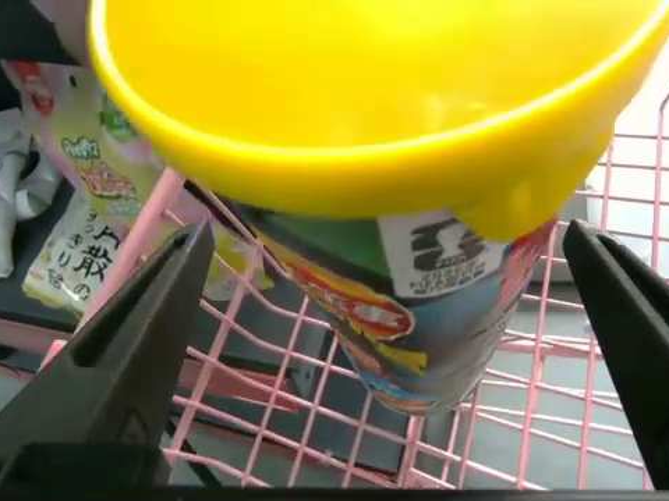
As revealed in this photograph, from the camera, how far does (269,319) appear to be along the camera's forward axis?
384mm

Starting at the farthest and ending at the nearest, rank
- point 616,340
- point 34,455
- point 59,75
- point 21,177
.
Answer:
point 21,177, point 59,75, point 616,340, point 34,455

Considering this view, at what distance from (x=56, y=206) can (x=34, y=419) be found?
1.853ft

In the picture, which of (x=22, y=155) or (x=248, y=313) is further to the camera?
(x=22, y=155)

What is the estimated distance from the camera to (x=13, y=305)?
19.41 inches

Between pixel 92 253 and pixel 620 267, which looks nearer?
pixel 620 267

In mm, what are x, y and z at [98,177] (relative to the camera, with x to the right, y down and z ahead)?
(-166, -51, 325)

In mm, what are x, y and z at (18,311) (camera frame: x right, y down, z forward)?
(-330, 63, 486)

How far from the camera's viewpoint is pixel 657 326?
0.263ft

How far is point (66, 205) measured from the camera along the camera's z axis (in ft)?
1.792

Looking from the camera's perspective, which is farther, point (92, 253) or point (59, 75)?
point (92, 253)

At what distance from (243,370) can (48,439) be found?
1.041 feet

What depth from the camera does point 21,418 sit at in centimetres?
6.7

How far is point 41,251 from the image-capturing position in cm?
52.2

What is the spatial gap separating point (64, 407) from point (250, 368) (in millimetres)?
310

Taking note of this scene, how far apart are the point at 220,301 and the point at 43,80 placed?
20.7cm

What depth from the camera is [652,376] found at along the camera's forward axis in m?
0.081

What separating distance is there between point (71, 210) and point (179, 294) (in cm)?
46.3

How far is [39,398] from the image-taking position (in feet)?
0.228

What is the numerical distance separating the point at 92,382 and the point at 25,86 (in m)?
0.337

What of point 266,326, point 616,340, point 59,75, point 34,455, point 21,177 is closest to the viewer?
point 34,455

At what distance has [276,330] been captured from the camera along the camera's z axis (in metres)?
0.376

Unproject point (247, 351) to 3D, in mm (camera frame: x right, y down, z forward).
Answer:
(-71, 83, 375)
